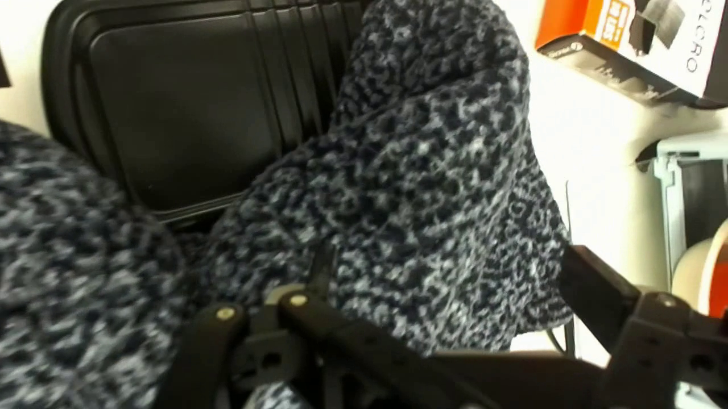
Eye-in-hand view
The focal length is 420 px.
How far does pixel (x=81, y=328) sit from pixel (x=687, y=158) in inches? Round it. 21 inches
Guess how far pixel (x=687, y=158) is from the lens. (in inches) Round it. 17 inches
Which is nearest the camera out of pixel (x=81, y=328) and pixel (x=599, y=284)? pixel (x=599, y=284)
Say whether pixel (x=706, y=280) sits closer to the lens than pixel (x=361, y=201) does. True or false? false
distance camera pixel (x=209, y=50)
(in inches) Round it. 11 inches
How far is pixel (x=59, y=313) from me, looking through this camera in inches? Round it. 7 inches
